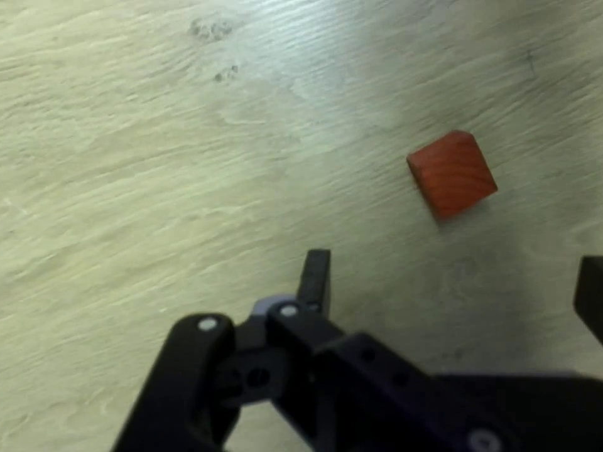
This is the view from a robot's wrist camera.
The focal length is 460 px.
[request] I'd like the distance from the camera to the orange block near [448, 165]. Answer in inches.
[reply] 10.9 inches
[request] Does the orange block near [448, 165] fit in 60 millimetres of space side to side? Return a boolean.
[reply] true
